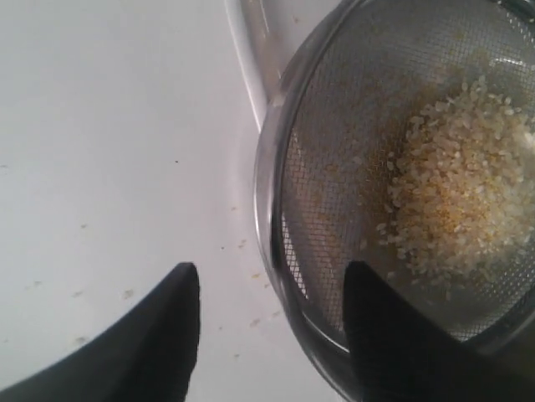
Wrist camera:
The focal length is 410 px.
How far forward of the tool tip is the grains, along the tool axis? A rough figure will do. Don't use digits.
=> Three inches
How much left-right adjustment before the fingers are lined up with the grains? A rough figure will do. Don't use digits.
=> Right by four inches
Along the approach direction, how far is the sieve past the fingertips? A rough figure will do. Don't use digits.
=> Three inches
